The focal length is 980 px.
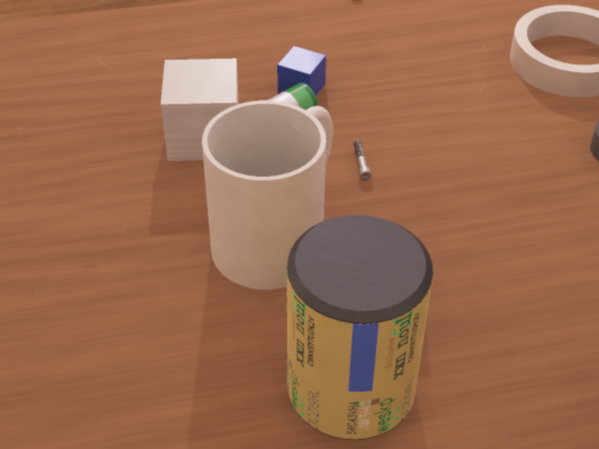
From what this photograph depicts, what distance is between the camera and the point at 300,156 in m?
0.63

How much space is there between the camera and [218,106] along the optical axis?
67.9 cm

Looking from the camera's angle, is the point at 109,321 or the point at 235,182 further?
the point at 109,321

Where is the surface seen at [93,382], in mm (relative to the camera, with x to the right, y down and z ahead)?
(-121, 92, 574)

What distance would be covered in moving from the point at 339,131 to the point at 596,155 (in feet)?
0.62

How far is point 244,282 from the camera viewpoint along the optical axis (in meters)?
0.62

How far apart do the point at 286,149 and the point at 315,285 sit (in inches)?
6.71

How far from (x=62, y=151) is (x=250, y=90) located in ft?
0.51

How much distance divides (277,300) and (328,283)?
0.14m

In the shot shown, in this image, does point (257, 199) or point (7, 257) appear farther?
point (7, 257)

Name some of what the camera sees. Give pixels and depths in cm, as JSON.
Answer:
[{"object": "can", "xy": [356, 325], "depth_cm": 47.1}]

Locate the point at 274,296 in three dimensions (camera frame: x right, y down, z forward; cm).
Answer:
(-1.6, 4.6, 62.1)

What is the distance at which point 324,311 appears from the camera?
18.65 inches

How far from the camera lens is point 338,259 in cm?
49.4

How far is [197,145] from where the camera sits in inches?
27.70

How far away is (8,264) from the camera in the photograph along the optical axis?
64.0 centimetres

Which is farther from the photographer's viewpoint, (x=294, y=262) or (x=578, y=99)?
(x=578, y=99)

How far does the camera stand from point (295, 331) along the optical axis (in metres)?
0.51
